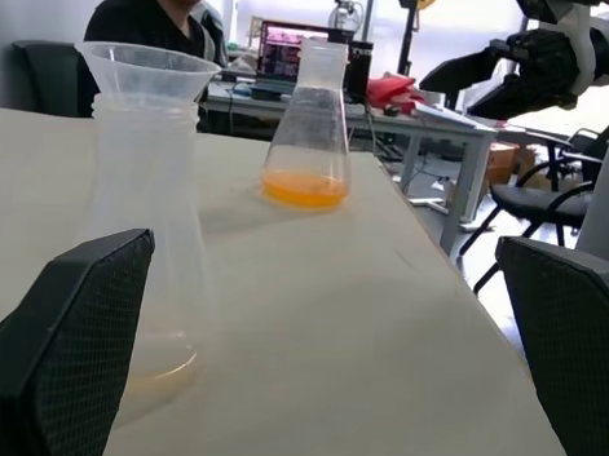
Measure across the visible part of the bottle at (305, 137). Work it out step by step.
Actual span ≈ 16.7 cm
Endpoints: (305, 40), (305, 207)
Span in pixels = 207 - 40 = 167 px
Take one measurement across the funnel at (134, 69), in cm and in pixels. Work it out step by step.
Actual span ≈ 4.5 cm
Endpoints: (88, 66), (211, 76)
Span in pixels = √((211 - 88)² + (76 - 66)²) = 123 px
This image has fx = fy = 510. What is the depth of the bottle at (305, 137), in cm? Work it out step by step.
Depth = focal length · actual span / span in pixels = 510 · 16.7 / 167 = 51.0 cm
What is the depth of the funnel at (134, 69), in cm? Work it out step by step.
Depth = focal length · actual span / span in pixels = 510 · 4.5 / 123 = 18.7 cm
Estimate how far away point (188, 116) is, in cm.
19.6
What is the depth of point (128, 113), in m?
0.182
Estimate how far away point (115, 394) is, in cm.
8.3
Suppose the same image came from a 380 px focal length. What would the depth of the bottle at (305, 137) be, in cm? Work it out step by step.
Depth = focal length · actual span / span in pixels = 380 · 16.7 / 167 = 38.0 cm
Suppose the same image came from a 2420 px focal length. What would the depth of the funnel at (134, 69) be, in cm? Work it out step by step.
Depth = focal length · actual span / span in pixels = 2420 · 4.5 / 123 = 88.5 cm
